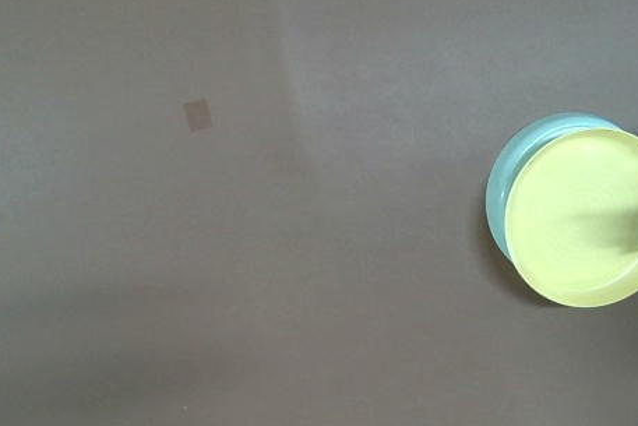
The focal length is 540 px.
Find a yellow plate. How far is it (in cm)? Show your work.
Pixel: (589, 197)
Endpoints: (593, 130), (593, 306)
Apparent size = 306 - 130 = 176 px
Actual size ≈ 18.3 cm
Depth = focal length × actual size / apparent size = 540 × 18.3 / 176 = 56.1 cm
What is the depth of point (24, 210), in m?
0.57
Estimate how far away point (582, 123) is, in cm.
55.8
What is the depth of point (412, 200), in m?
0.58
